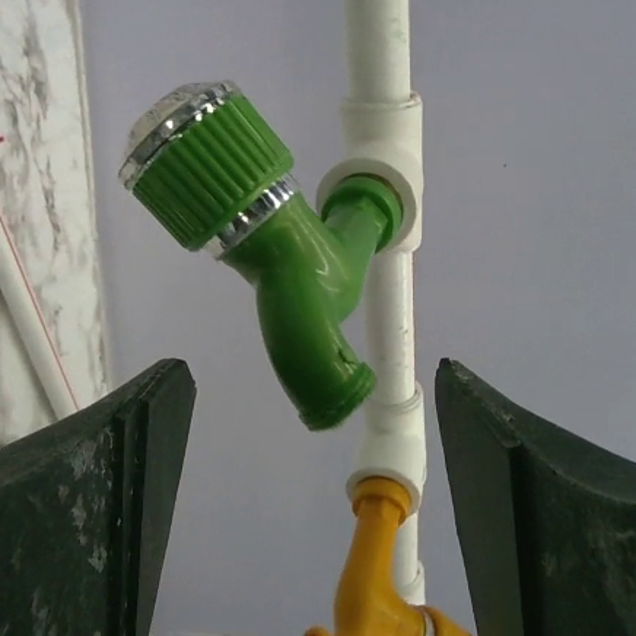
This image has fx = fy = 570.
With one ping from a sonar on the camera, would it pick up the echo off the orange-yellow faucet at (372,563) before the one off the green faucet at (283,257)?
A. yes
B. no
B. no
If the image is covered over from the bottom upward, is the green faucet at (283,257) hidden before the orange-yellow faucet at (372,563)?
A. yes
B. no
B. no
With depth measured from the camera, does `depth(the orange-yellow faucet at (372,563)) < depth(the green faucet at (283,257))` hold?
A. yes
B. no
B. no
